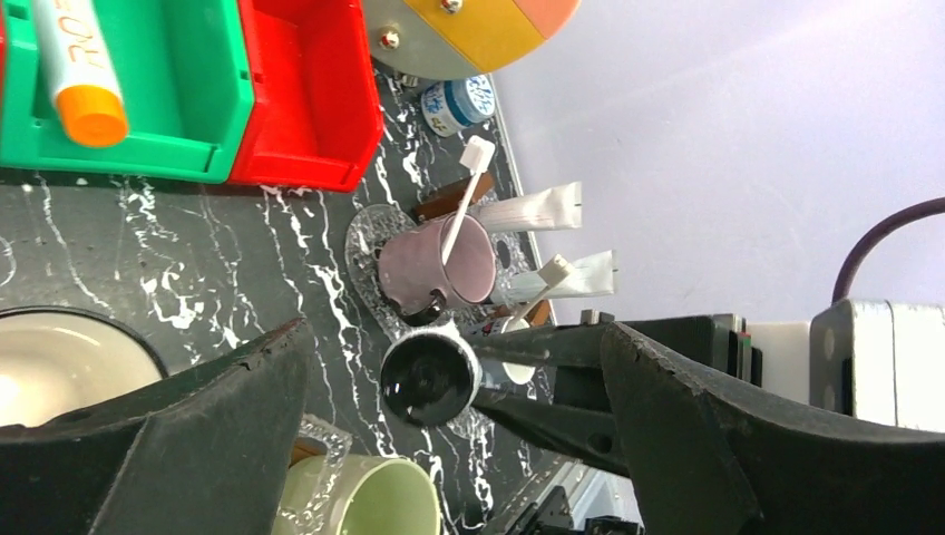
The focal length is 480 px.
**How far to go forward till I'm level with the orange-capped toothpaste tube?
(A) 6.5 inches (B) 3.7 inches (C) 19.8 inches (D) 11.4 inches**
(A) 6.5 inches

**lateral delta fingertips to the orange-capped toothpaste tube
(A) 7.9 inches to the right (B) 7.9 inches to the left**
(B) 7.9 inches to the left

